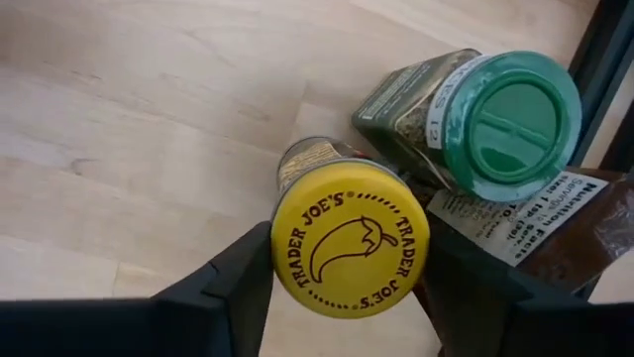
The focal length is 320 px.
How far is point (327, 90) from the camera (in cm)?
18.7
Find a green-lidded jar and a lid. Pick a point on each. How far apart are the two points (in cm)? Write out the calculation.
Green-lidded jar: at (470, 117), depth ≈ 9.3 cm
Lid: at (351, 228), depth ≈ 9.2 cm
Difference across the image ≈ 4.7 cm
Depth difference = 9.3 - 9.2 = 0.1 cm
Total distance = √(difference across the image² + depth difference²) = √(4.7² + 0.1²) = 4.7 cm
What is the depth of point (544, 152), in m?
0.10
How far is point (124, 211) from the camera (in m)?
0.19
